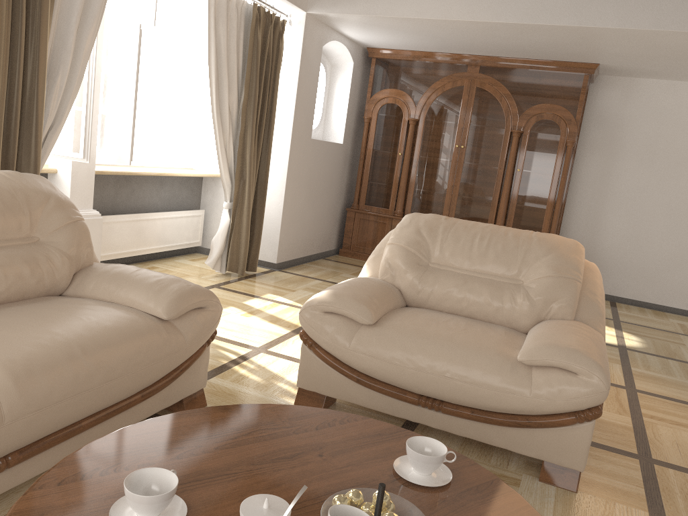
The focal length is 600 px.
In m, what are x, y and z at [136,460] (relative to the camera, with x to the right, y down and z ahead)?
(-0.48, 0.47, 1.39)

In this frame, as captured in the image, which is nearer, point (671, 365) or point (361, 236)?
point (671, 365)

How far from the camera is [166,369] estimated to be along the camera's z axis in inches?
87.5

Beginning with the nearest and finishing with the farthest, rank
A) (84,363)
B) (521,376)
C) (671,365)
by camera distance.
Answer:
(84,363), (521,376), (671,365)

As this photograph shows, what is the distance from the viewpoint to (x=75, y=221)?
2472mm

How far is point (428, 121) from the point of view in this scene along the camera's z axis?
20.7 feet

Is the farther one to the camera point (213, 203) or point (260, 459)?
point (213, 203)

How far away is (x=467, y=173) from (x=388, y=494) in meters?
5.29

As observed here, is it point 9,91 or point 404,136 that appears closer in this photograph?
point 9,91

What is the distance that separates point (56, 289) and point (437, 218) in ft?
6.08

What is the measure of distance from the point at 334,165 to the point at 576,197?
2.62 m

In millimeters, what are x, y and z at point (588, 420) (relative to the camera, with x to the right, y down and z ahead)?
(922, 613, 2250)

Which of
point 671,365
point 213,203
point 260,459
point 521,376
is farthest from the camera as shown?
point 213,203

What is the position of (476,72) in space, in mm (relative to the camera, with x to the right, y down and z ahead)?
(1347, -1889, 6080)

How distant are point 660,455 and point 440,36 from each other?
3991 mm

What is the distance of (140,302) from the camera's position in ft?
7.50

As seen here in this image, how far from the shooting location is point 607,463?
2.58m

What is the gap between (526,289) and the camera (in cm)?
282

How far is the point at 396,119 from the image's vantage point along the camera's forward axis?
6457 millimetres

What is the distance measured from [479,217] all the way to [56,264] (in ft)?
15.4

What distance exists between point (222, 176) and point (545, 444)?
338cm

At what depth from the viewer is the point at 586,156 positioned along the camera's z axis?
629cm

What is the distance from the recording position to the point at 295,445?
1562 mm
